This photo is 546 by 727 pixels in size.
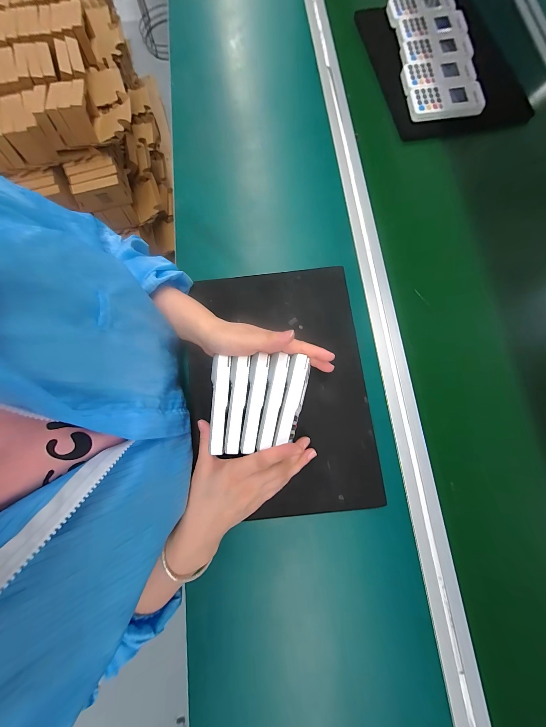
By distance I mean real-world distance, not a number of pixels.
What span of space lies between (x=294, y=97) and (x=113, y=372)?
2.086 ft

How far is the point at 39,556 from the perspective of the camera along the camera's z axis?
16.6 cm

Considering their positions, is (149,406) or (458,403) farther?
(458,403)

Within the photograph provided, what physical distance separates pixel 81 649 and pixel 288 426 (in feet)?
0.76

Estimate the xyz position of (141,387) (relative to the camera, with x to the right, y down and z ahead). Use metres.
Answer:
(-0.124, 0.023, 0.242)

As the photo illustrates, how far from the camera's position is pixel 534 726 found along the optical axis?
2.339 feet

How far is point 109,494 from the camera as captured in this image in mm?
207

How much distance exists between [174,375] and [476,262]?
2.442ft

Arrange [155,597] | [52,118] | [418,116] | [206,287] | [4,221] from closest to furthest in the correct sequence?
[4,221]
[155,597]
[206,287]
[418,116]
[52,118]

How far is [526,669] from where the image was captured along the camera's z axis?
860mm

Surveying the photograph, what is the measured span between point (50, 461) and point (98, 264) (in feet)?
0.54

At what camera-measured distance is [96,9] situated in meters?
0.81

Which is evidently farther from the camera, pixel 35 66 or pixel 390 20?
pixel 35 66

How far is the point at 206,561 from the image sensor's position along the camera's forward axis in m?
0.29

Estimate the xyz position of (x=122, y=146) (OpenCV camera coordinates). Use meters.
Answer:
(-0.479, -0.692, 0.819)

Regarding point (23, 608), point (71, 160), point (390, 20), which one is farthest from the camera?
point (71, 160)

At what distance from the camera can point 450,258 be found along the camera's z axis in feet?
2.15

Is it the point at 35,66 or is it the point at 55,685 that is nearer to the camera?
the point at 55,685

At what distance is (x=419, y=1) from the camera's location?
0.52m

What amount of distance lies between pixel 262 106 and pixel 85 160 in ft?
1.77

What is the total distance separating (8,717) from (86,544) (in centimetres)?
8.4

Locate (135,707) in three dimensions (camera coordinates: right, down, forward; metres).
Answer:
(-0.522, 1.311, 0.976)

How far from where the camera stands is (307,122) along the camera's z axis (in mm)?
509
